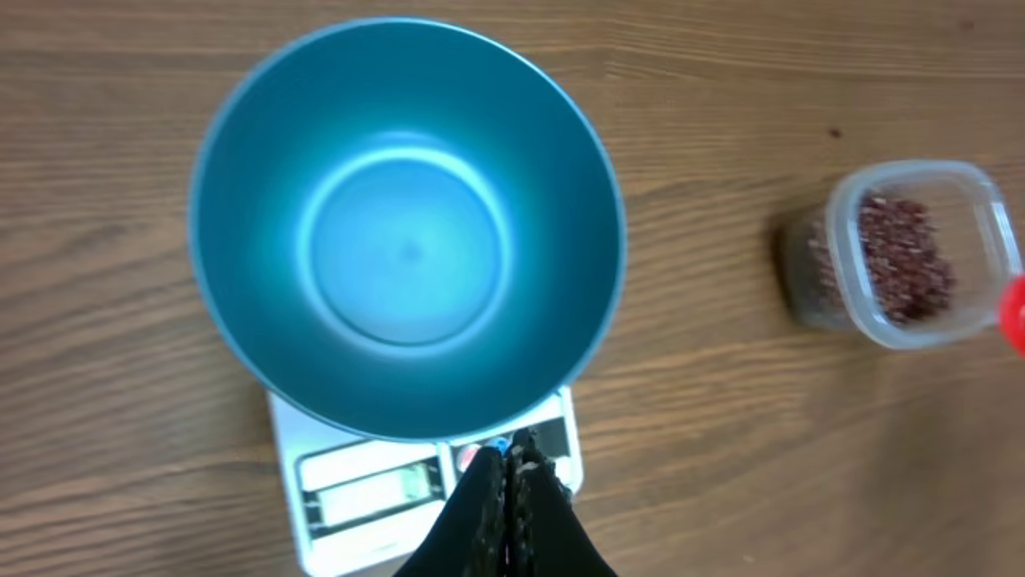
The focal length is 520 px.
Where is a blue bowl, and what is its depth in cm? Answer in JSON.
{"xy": [407, 221], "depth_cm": 26.1}
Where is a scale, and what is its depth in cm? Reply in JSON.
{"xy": [369, 488], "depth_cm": 25.6}
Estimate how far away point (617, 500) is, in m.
0.32
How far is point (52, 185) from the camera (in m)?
0.25
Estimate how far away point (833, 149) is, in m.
0.43
